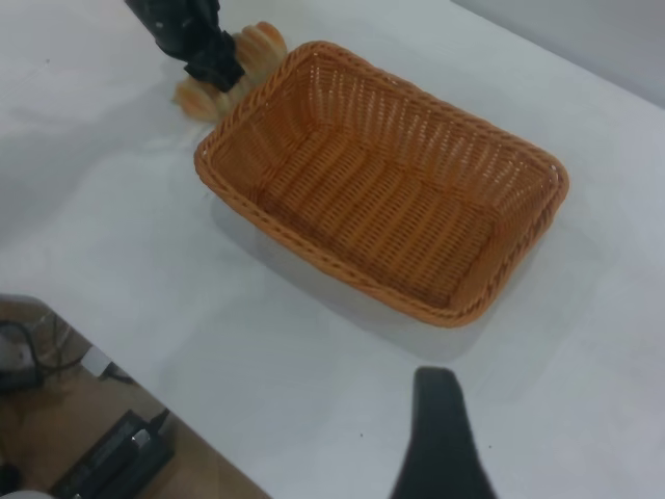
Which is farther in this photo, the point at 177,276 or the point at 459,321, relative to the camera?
the point at 177,276

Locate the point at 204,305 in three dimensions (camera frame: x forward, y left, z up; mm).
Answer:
(600, 117, -48)

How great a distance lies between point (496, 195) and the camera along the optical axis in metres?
0.611

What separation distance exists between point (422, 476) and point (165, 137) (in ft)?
2.135

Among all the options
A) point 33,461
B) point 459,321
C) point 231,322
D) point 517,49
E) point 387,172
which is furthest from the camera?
point 33,461

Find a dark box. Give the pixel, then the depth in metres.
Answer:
(115, 452), 1.286 metres

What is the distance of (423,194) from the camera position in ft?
2.086

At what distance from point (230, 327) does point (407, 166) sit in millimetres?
243

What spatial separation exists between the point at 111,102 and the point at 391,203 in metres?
0.338

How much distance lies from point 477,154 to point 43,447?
1187 millimetres

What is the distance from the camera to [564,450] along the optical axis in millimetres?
533

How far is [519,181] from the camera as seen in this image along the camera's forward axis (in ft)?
1.922

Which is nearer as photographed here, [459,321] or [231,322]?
[459,321]

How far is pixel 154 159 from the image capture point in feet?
2.223

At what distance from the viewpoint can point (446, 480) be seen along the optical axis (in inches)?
3.41

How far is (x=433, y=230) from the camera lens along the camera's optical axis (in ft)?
2.023

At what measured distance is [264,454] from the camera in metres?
0.537

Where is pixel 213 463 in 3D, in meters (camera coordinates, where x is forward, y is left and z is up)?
(1.337, 0.240, -0.439)
